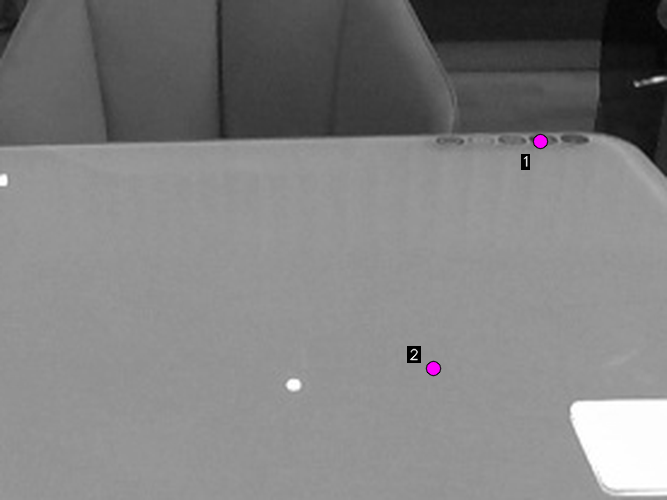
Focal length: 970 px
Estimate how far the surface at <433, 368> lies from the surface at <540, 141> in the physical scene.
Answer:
roughly 37.4 cm
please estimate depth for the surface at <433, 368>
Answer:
roughly 58.0 cm
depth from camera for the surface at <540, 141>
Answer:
roughly 89.0 cm
